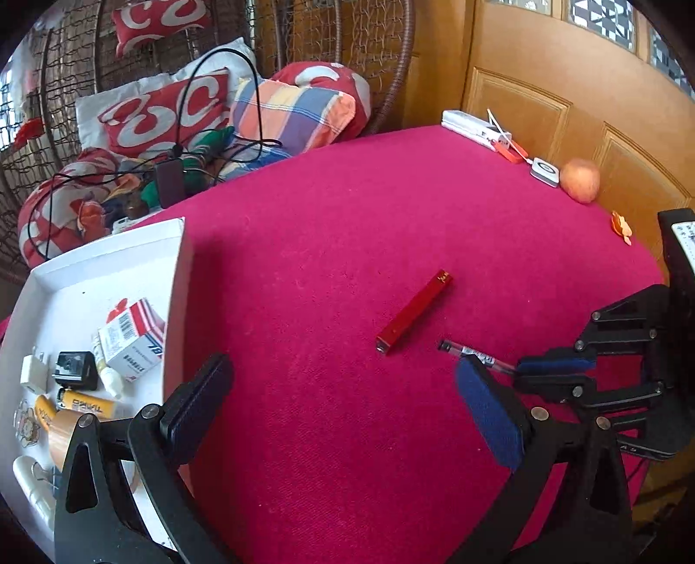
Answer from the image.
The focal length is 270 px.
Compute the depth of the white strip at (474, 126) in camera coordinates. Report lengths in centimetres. 42.7 centimetres
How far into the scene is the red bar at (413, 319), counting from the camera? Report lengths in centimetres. 17.2 centimetres
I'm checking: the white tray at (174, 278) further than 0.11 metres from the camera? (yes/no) yes
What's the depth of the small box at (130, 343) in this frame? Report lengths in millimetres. 126 millimetres
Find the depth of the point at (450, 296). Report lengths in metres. 0.199 metres
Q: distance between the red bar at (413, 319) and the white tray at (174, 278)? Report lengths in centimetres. 16.4 centimetres
